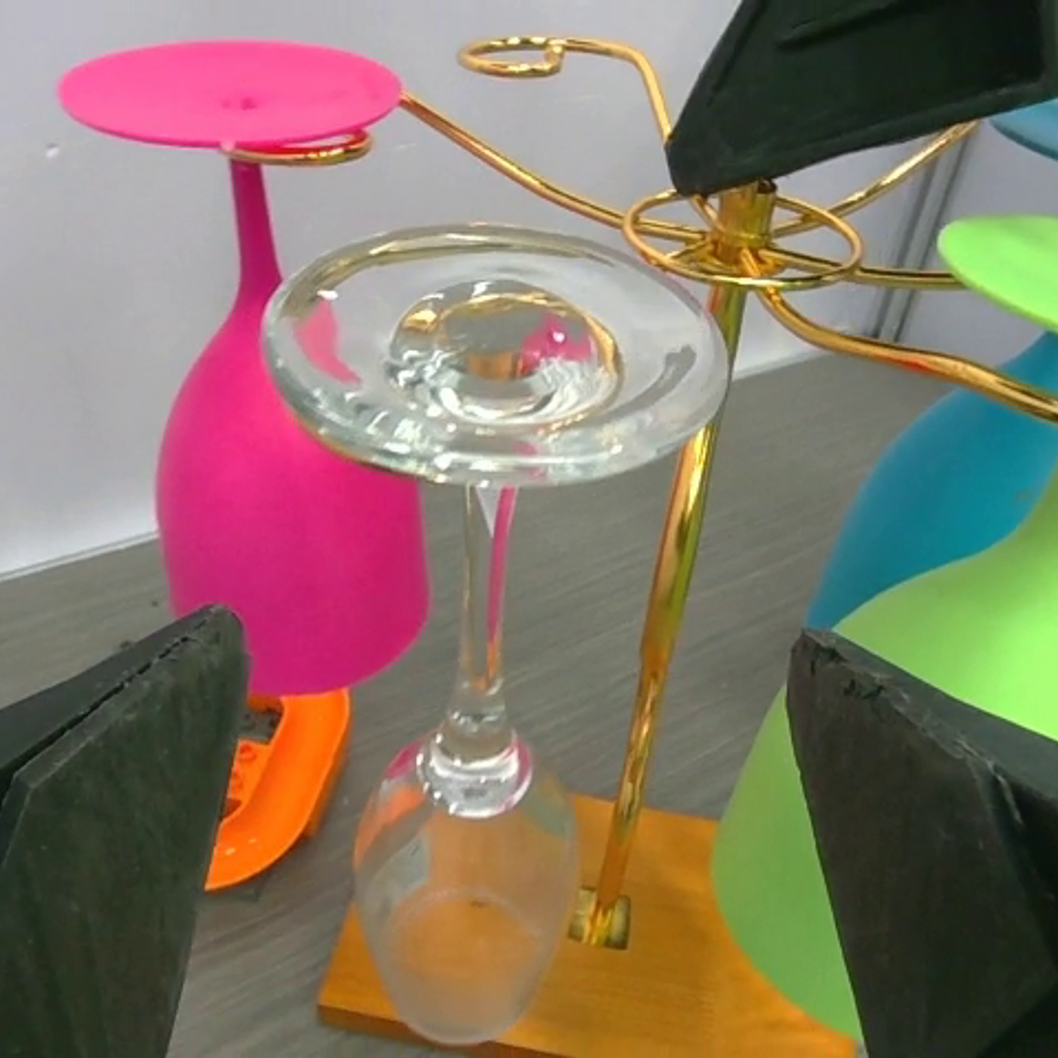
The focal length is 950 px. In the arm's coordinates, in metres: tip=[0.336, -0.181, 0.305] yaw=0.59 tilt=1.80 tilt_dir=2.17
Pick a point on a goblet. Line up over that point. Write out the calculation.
Goblet: pixel (523, 362)
Where the gripper would land: (519, 648)
Error right in the image ≈ -0.002 m
Error up in the image ≈ 0.016 m
Image right, in the arm's axes = (cos(yaw), sin(yaw)) = (cos(0.59), sin(0.59)) = (0.831, 0.556)
Image up, in the arm's axes = (-sin(yaw), cos(yaw)) = (-0.556, 0.831)
Move = error right × image right + error up × image up = -0.002 × (0.831, 0.556) + 0.016 × (-0.556, 0.831) = (-0.011, 0.012) m
New position = tip + move = (0.336, -0.181) + (-0.011, 0.012) = (0.325, -0.169) m
Distance to move = √((-0.011)² + 0.012²) = 0.016 m
Already lined up (within 0.02 m)? 0.016 < 0.02, so yes
